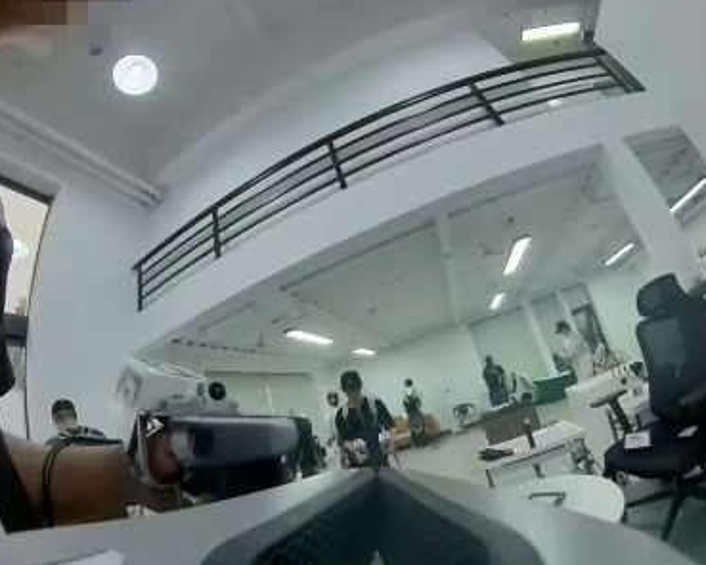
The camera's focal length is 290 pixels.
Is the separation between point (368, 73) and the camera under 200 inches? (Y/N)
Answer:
Y
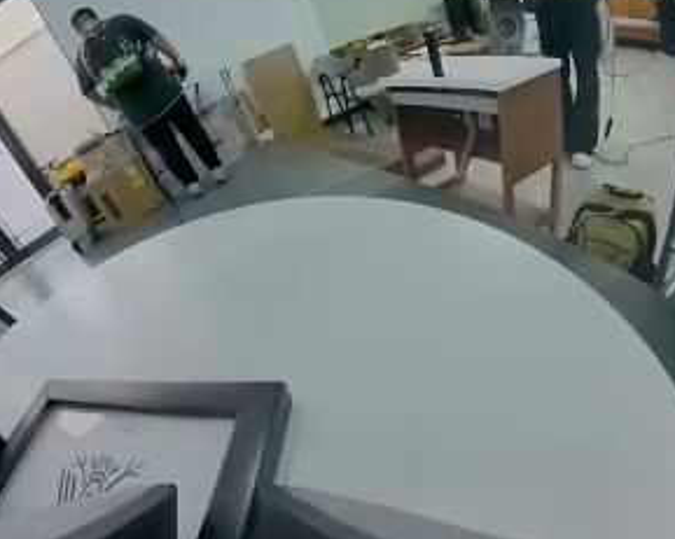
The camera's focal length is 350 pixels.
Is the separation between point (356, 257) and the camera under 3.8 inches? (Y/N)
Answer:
N
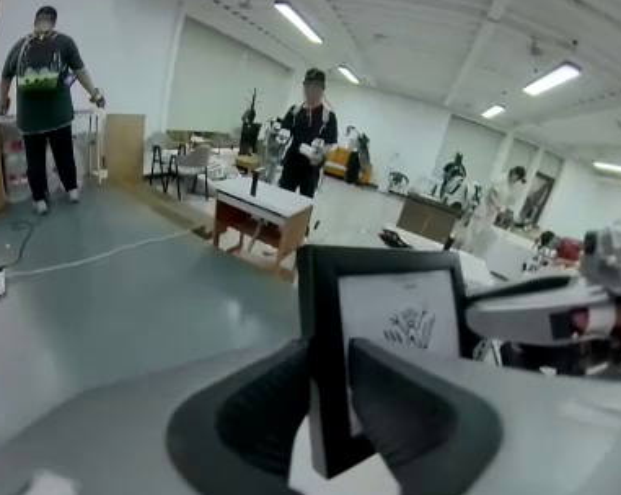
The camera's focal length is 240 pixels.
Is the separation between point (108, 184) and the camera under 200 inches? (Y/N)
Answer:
Y
